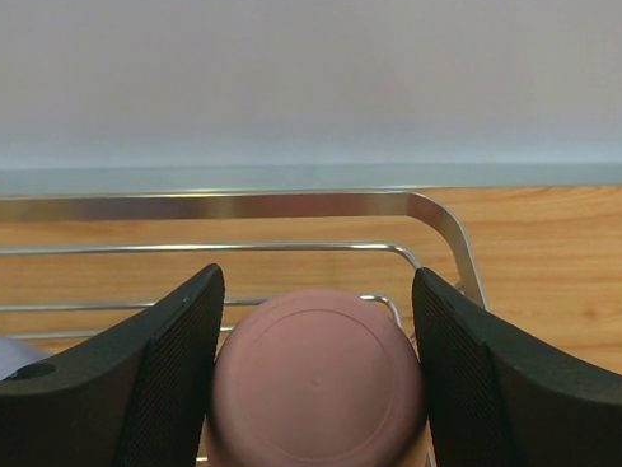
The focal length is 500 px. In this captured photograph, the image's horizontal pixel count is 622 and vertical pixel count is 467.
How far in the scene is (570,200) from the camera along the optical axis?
333mm

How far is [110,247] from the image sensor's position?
292 mm

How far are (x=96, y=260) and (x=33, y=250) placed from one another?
3.6 cm

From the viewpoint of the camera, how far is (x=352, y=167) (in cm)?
34.9

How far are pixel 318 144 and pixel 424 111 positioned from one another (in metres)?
0.07

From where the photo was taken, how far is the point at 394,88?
11.98 inches

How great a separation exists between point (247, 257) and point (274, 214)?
0.12 meters

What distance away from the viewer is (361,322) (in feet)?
0.43

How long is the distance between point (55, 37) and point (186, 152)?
0.338ft

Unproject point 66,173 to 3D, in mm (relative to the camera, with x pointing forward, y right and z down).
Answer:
(339, -166, -41)

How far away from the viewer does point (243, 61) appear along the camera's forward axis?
28.4cm

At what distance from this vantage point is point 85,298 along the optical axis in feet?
0.91

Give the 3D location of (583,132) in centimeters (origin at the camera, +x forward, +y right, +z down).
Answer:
(34.3, 19.3, -7.1)

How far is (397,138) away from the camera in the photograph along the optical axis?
0.34m

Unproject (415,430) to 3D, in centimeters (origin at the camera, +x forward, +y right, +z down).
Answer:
(11.9, 2.5, 4.7)

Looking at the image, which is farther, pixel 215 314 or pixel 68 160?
pixel 68 160

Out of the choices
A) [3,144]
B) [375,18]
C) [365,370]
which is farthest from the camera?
[3,144]

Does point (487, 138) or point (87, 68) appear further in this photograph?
point (487, 138)

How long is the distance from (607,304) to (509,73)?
0.15m

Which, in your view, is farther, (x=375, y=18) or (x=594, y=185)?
(x=594, y=185)

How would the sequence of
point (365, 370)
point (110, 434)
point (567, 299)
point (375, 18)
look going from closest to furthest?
point (110, 434)
point (365, 370)
point (375, 18)
point (567, 299)

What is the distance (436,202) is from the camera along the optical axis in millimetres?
179

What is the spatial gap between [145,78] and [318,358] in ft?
0.74
